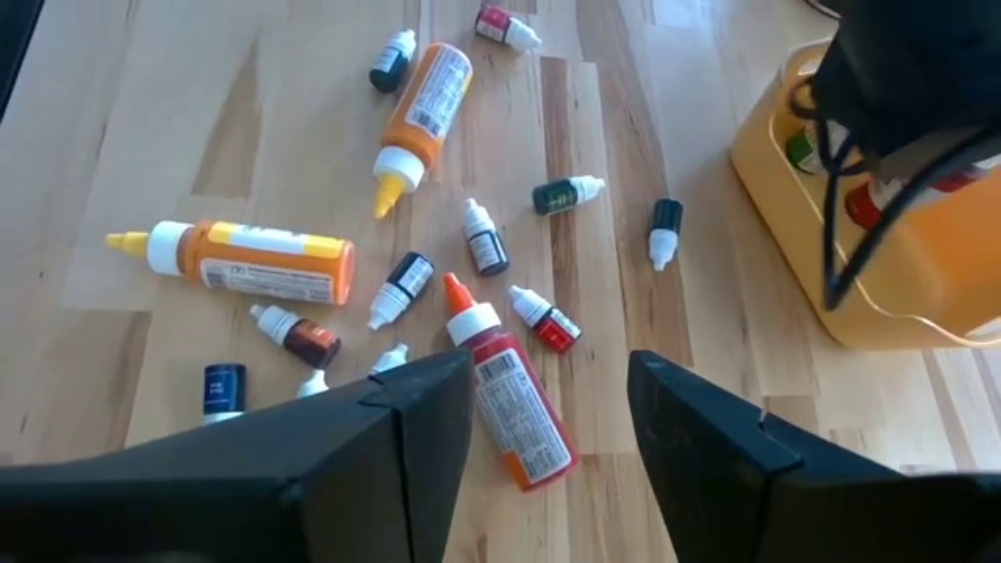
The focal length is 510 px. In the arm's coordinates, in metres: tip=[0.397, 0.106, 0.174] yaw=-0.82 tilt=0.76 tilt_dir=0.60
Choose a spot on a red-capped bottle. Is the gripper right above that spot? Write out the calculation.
Red-capped bottle: at (512, 385)
Where the gripper would land: (481, 443)
Error right in the image ~ 0.012 m
Error up in the image ~ 0.026 m
Image right, in the arm's axes = (cos(yaw), sin(yaw)) = (cos(-0.82), sin(-0.82)) = (0.682, -0.731)
Image up, in the arm's axes = (-sin(yaw), cos(yaw)) = (0.731, 0.682)
Move = error right * image right + error up * image up = 0.012 * (0.682, -0.731) + 0.026 * (0.731, 0.682) = (0.027, 0.009) m
New position = tip + move = (0.397, 0.106) + (0.027, 0.009) = (0.424, 0.115) m
Length of the move = sqrt(0.027**2 + 0.009**2) = 0.028 m
Lined up (within 0.02 m)? 0.028 >= 0.02, so no
